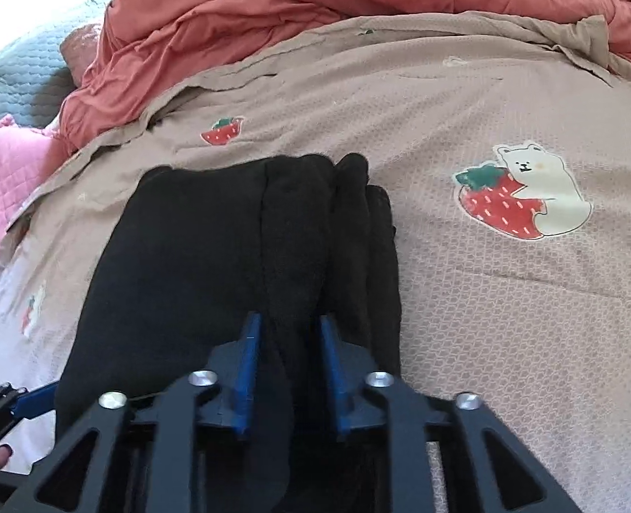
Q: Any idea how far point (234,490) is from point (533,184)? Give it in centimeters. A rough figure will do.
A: 23 cm
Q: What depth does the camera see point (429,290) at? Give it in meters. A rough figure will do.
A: 0.15 m
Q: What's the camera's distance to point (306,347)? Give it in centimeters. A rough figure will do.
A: 11 cm
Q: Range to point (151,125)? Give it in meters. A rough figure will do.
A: 0.43 m
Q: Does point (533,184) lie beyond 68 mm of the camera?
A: Yes
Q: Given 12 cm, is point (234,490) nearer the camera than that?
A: Yes
